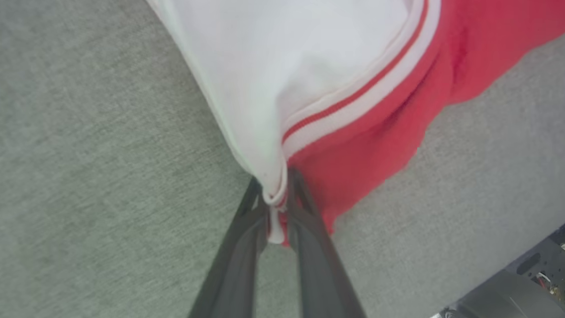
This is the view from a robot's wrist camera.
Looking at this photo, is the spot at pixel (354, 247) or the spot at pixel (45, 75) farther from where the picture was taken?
spot at pixel (354, 247)

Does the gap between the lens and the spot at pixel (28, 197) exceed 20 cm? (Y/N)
N

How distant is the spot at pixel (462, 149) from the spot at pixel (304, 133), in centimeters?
8.6

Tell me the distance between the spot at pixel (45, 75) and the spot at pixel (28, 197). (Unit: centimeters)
4.8

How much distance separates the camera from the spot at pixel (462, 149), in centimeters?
12.1

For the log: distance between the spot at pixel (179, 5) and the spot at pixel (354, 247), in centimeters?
13.0

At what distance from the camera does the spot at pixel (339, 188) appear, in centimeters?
10.7

